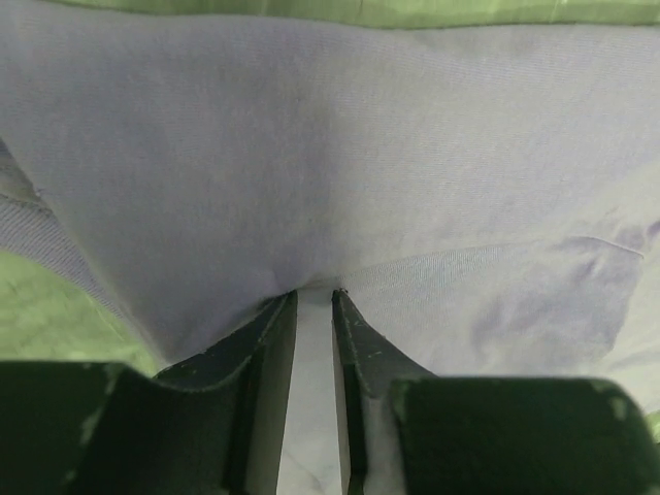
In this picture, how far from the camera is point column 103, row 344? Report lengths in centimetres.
13.5
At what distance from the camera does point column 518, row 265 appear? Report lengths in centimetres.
17.3
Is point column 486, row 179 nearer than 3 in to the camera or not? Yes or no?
No
